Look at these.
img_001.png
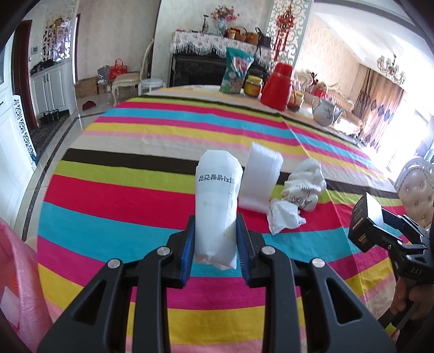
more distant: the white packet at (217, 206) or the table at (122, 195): the table
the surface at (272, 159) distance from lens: 9.4 inches
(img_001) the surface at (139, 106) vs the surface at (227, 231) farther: the surface at (139, 106)
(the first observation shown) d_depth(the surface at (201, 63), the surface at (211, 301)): 69.5 inches
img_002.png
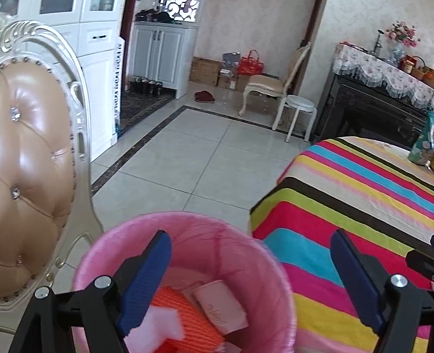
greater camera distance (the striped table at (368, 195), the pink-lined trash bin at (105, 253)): the striped table
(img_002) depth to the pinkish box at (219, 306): 12.8 inches
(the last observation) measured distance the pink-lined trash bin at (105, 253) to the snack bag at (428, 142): 43.4 inches
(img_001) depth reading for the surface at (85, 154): 11.2 inches
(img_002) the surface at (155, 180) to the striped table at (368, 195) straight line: 55.3 inches
